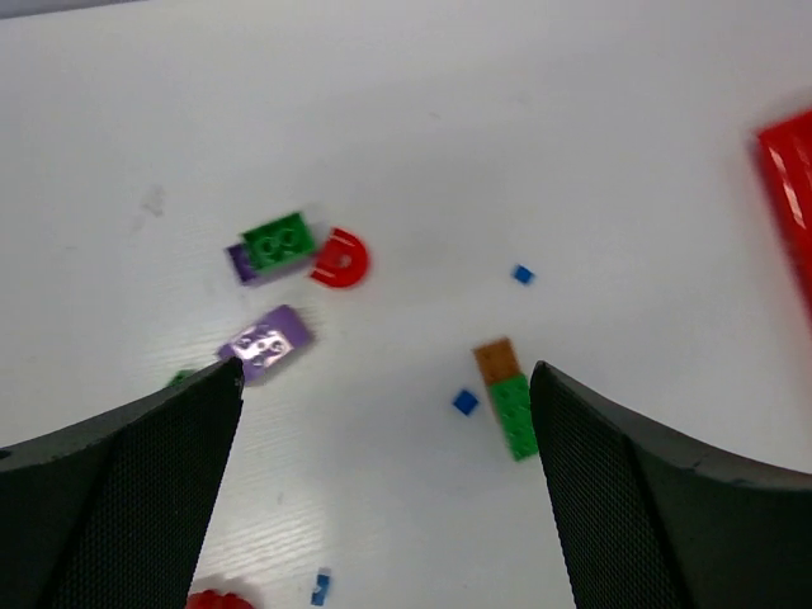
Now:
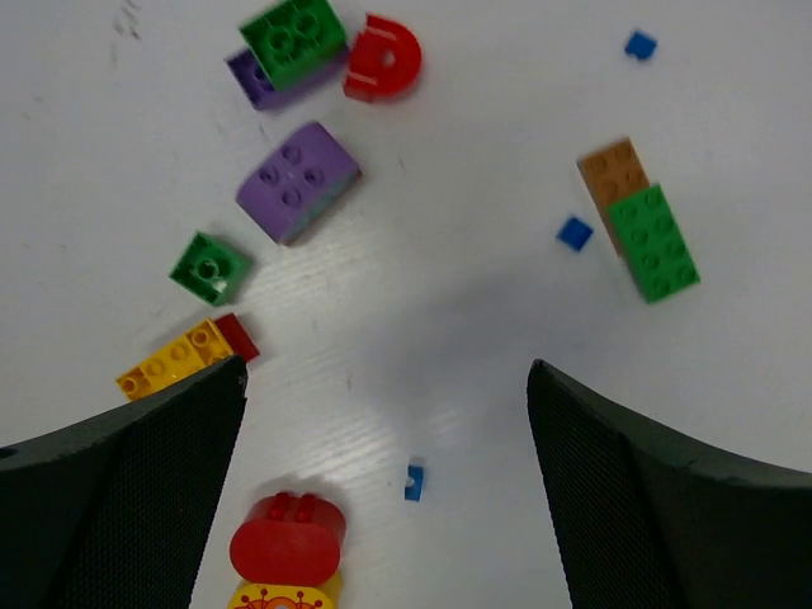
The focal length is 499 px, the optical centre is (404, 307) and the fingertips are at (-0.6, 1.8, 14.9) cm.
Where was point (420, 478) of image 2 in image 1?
[325, 586]
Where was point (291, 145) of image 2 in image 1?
[263, 319]
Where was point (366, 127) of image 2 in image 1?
[321, 304]
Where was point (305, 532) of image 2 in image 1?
out of view
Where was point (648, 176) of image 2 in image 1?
[520, 368]
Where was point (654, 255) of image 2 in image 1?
[519, 426]
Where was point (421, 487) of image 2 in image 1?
[326, 594]
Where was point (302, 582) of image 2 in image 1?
out of view
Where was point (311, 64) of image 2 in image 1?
[288, 261]
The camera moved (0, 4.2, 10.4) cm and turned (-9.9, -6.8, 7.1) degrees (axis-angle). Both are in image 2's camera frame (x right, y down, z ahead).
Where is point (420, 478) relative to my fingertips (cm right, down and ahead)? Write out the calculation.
Same point in image 1: (325, 586)
Lens distortion: small
Corrected for the turn = (325, 586) rotated by (9.9, 6.8, -7.1) degrees = (416, 484)
Parallax in y = 484 − 478 = 6 px, too small to triangulate
Estimated depth ≈ 30.5 cm
Right of the camera = (x − centre x) × depth ÷ focal length = (420 − 404) × 30.5 ÷ 499 = 1.0 cm
Down from the camera = (y − centre y) × depth ÷ focal length = (478 − 307) × 30.5 ÷ 499 = 10.5 cm
Offset = (right, down, depth) − fingertips = (1.0, 10.5, 30.5) − (-0.6, 1.8, 14.9) = (1.6, 8.7, 15.6) cm
Between the fingers? no
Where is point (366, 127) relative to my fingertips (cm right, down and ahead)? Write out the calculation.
Same point in image 1: (321, 304)
Lens distortion: small
Corrected for the turn = (321, 304) rotated by (9.9, 6.8, -7.1) degrees = (375, 224)
Parallax in y = 224 − 127 = 97 px
Pixels from centre = 224 − 307 = -83 px
Depth = (focal length × move down − pixels from centre × move ahead) ÷ parallax = (499 × 4.2 − (-83) × 10.4) ÷ 97 = (2095.8 − (-863.2)) ÷ 97 = 2959 ÷ 97 = 30.5 cm
Right of the camera = (x − centre x) × depth ÷ focal length = (366 − 404) × 30.5 ÷ 499 = -2.3 cm
Down from the camera = (y − centre y) × depth ÷ focal length = (127 − 307) × 30.5 ÷ 499 = -11.0 cm
Offset = (right, down, depth) − fingertips = (-2.3, -11.0, 30.5) − (-0.6, 1.8, 14.9) = (-1.7, -12.8, 15.6) cm
Between the fingers? no
